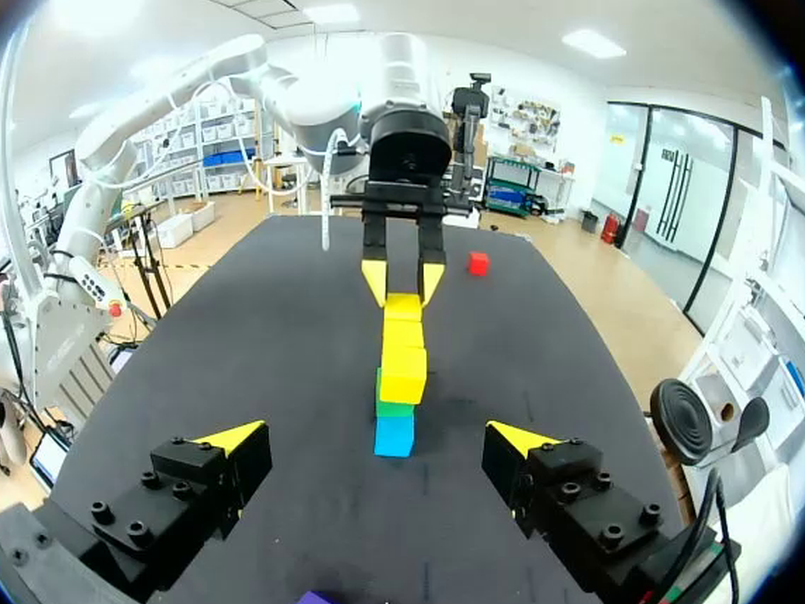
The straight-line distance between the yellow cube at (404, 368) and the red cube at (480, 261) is 14 inches.
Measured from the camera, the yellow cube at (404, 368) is 8 inches away.
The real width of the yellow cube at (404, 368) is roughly 1 inch.
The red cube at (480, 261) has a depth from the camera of 19 inches.
